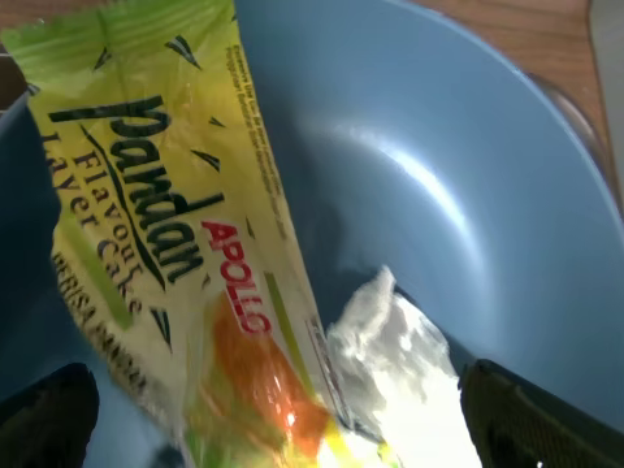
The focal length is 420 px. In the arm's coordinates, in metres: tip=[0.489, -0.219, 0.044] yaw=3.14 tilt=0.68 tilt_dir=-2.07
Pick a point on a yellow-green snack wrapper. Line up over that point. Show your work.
Yellow-green snack wrapper: at (185, 287)
Spot straight below the gripper: (271, 383)
Gap right in the picture ≈ -0.021 m
Gap up in the picture ≈ 0.021 m
Picture right, in the arm's axes = (cos(yaw), sin(yaw)) = (cos(3.14), sin(3.14)) = (-1.000, 0.002)
Picture up, in the arm's axes = (-sin(yaw), cos(yaw)) = (-0.002, -1.000)
Move = gap right · picture right + gap up · picture up = -0.021 · (-1.000, 0.002) + 0.021 · (-0.002, -1.000) = (0.021, -0.021) m
Goal = tip + move = (0.489, -0.219) + (0.021, -0.021) = (0.510, -0.240) m
Distance to move = √(0.021² + (-0.021)²) = 0.030 m
Lined up before moving (within 0.02 m)? 0.030 ≥ 0.02, so no
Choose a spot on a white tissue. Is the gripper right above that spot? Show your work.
White tissue: at (386, 343)
Spot straight below the gripper: (271, 383)
Gap right in the picture ≈ 0.049 m
Gap up in the picture ≈ 0.004 m
Picture right, in the arm's axes = (cos(yaw), sin(yaw)) = (cos(3.14), sin(3.14)) = (-1.000, 0.002)
Picture up, in the arm's axes = (-sin(yaw), cos(yaw)) = (-0.002, -1.000)
Move = gap right · picture right + gap up · picture up = 0.049 · (-1.000, 0.002) + 0.004 · (-0.002, -1.000) = (-0.049, -0.004) m
Goal = tip + move = (0.489, -0.219) + (-0.049, -0.004) = (0.440, -0.223) m
Distance to move = √((-0.049)² + (-0.004)²) = 0.049 m
Lined up (within 0.02 m)? 0.049 ≥ 0.02, so no
